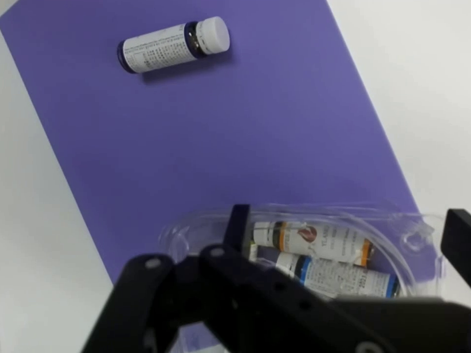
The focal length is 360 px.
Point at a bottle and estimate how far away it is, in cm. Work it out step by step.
Position in the image: (173, 45)
Opposite edges: (119, 60), (227, 31)
Size in the image = sqrt((227 - 119)^2 + (60 - 31)^2) = 112 px
True size ≈ 8.1 cm
Depth = focal length * true size / size in the image = 360 * 8.1 / 112 = 26.0 cm
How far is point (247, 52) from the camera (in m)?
0.25
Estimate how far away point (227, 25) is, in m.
0.25
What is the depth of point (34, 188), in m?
0.33
